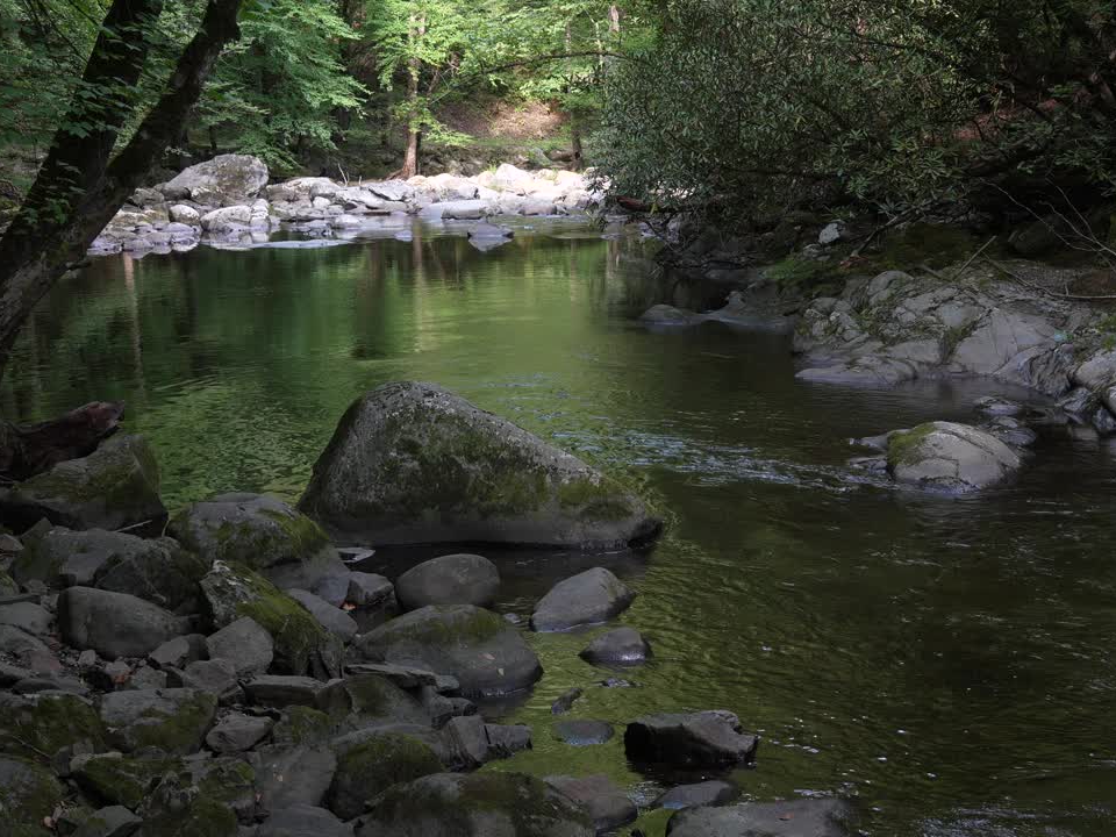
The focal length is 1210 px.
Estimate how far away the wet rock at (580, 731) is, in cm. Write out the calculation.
Opposite edges: (553, 731), (615, 731)
True size ≈ 32.1 cm
Size in pixels = 615 − 553 = 62 px
Depth = focal length × true size / size in pixels = 1210 × 32.1 / 62 = 626.5 cm
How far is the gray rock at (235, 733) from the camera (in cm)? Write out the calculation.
Opposite edges: (207, 733), (269, 733)
True size ≈ 28.5 cm
Size in pixels = 269 − 207 = 62 px
Depth = focal length × true size / size in pixels = 1210 × 28.5 / 62 = 556.2 cm
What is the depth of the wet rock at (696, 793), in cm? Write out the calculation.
Opposite edges: (653, 803), (740, 792)
True size ≈ 40.4 cm
Size in pixels = √((740 − 653)² + (803 − 792)²) = 88 px
Depth = focal length × true size / size in pixels = 1210 × 40.4 / 88 = 555.5 cm
